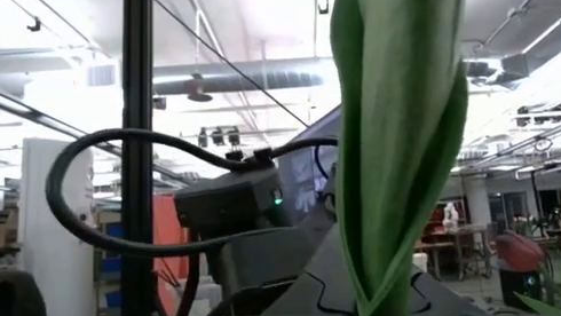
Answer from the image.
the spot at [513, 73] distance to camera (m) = 4.1
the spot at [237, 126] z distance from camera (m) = 4.6
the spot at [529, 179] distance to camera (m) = 4.5
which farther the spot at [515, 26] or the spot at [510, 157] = spot at [510, 157]
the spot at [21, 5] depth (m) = 3.3
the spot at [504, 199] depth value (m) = 4.5
